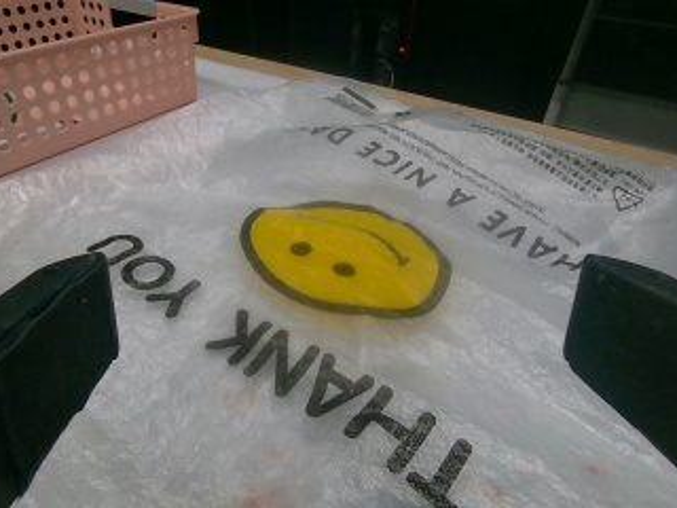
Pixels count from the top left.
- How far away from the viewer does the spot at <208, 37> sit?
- 144.0 centimeters.
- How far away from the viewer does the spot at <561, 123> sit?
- 156.0 centimeters.
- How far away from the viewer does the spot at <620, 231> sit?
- 25.3 centimeters.
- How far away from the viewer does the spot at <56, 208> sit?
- 29.1 centimeters.
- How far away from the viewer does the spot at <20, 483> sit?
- 5.8 centimeters.
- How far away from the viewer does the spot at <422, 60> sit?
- 186.4 centimeters.
